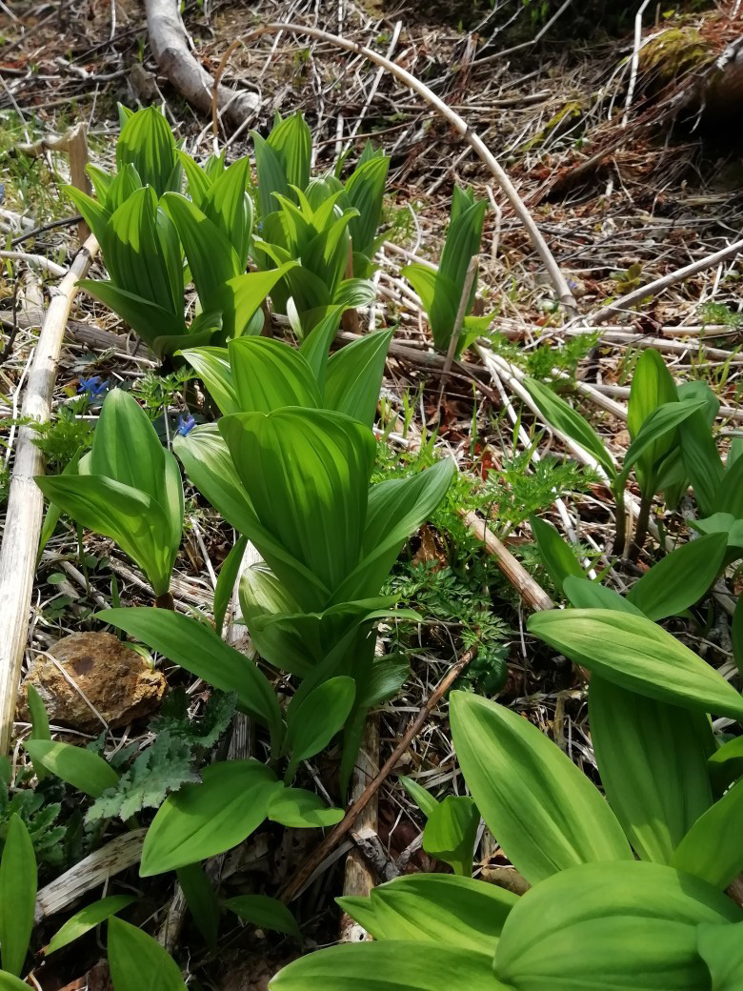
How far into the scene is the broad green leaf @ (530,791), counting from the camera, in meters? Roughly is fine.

Approximately 0.50 meters

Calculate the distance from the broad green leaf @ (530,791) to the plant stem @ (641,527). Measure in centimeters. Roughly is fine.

Approximately 38 centimeters

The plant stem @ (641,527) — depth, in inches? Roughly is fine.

Approximately 31 inches

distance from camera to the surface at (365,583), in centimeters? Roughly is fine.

Approximately 60 centimeters

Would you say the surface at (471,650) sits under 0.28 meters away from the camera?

No

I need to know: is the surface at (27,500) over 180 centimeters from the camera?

No

